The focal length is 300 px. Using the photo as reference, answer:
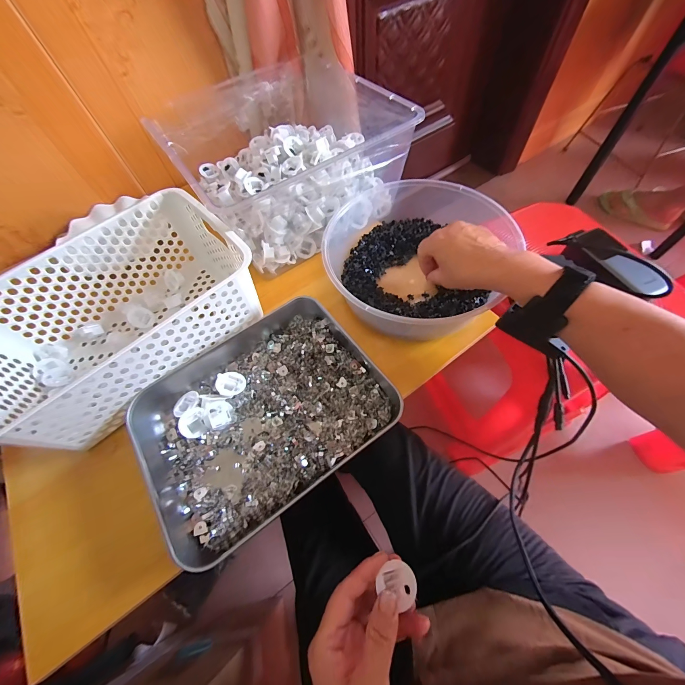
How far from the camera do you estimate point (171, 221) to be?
1.422 feet

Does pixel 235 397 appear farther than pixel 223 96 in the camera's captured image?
No

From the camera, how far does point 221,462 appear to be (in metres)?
0.340

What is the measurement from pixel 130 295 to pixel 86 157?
0.860 ft

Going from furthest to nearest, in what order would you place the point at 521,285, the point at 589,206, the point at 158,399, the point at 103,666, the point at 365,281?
the point at 589,206 > the point at 103,666 > the point at 365,281 > the point at 158,399 > the point at 521,285

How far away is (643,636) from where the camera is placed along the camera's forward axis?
287 mm

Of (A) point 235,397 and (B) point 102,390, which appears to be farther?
(A) point 235,397

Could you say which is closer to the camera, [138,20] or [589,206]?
[138,20]

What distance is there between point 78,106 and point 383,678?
761 mm

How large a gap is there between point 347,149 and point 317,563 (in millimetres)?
638

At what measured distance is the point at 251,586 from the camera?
2.247 ft

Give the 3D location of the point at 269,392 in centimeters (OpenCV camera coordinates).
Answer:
(-8.8, 6.0, 36.5)

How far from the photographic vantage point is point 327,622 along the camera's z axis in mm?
231

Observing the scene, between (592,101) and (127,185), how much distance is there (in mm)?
1795

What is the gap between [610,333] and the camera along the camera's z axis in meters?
0.234

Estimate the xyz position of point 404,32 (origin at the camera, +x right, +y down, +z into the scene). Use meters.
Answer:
(0.173, -0.865, 0.842)

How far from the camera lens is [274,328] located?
404 mm

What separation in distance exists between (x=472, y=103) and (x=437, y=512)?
1536 mm

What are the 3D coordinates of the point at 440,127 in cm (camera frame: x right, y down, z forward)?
(37.7, -82.8, 116.5)

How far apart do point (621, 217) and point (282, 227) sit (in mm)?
1446

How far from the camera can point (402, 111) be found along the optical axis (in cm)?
41.5

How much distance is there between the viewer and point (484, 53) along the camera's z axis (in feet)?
3.628

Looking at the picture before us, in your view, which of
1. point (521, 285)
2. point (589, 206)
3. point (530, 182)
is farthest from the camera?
point (530, 182)
